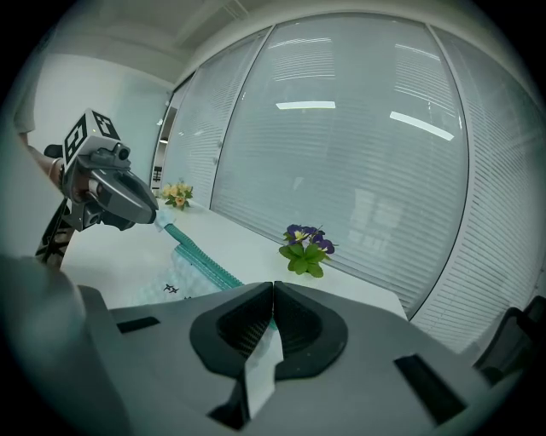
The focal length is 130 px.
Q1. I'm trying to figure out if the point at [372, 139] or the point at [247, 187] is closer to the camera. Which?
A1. point at [372, 139]

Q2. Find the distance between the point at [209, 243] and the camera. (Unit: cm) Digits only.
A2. 35

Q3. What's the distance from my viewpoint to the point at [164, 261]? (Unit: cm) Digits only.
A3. 22

